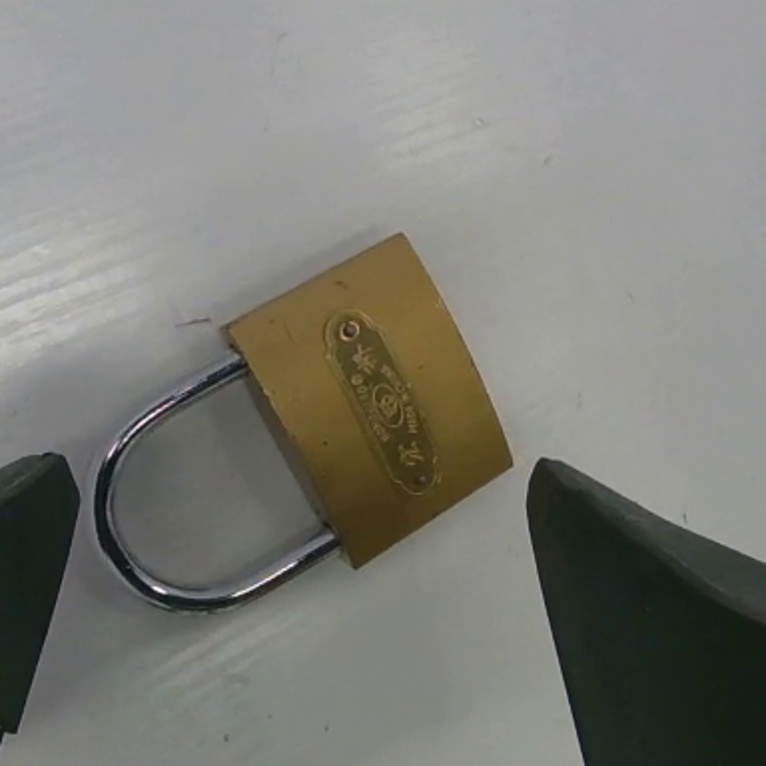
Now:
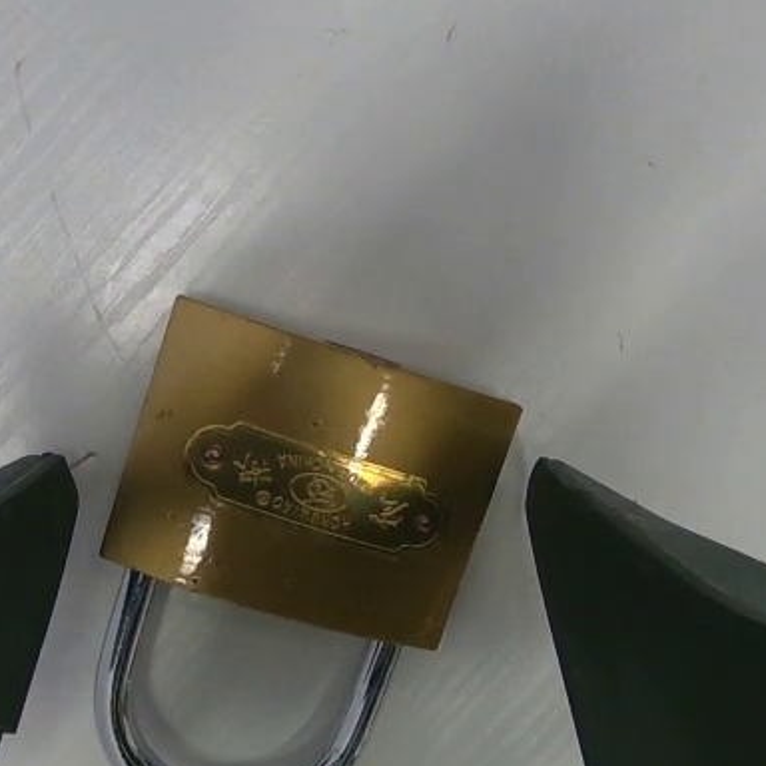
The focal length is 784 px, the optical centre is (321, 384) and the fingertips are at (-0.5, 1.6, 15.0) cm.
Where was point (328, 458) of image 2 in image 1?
[408, 390]
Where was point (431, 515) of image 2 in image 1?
[428, 478]
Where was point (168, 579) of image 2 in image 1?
[258, 378]
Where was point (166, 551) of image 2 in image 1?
[273, 358]
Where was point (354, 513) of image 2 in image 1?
[393, 436]
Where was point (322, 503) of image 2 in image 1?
[383, 413]
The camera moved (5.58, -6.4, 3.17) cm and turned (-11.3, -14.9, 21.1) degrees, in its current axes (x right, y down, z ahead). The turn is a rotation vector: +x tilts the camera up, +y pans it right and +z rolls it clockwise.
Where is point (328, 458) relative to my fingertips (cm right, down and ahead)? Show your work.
Match in image 1: (408, 390)
Lens distortion: small
With the camera's turn undone = (408, 390) rotated by (11.3, 14.9, -21.1) degrees = (592, 157)
Parallax in y = 157 - 458 = -301 px
Pixels from centre = 157 - 384 = -227 px
Depth = (focal length · move down - pixels from centre · move ahead) / parallax = (784 · (-6.4) - (-227) · 3.17) / (-301) = (-5017.6 - (-719.59)) / (-301) = -4298.01 / (-301) = 14.3 cm
Right of the camera = (x - centre x) · depth / focal length = (328 - 321) · 14.3 / 784 = 0.1 cm
Down from the camera = (y - centre y) · depth / focal length = (458 - 384) · 14.3 / 784 = 1.3 cm
From the fingertips = (right, down, depth) - fingertips = (0.1, 1.3, 14.3) - (-0.5, 1.6, 15.0) = (0.6, -0.3, -0.7) cm
Would the fingertips close on that exact spot? yes
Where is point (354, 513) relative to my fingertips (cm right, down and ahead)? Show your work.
Match in image 1: (393, 436)
Lens distortion: small
With the camera's turn undone = (393, 436) rotated by (11.3, 14.9, -21.1) degrees = (592, 211)
Parallax in y = 211 - 513 = -302 px
Pixels from centre = 211 - 384 = -173 px
Depth = (focal length · move down - pixels from centre · move ahead) / parallax = (784 · (-6.4) - (-173) · 3.17) / (-302) = (-5017.6 - (-548.41)) / (-302) = -4469.19 / (-302) = 14.8 cm
Right of the camera = (x - centre x) · depth / focal length = (354 - 321) · 14.8 / 784 = 0.6 cm
Down from the camera = (y - centre y) · depth / focal length = (513 - 384) · 14.8 / 784 = 2.4 cm
From the fingertips = (right, down, depth) - fingertips = (0.6, 2.4, 14.8) - (-0.5, 1.6, 15.0) = (1.1, 0.8, -0.2) cm
Would the fingertips close on that exact spot? yes
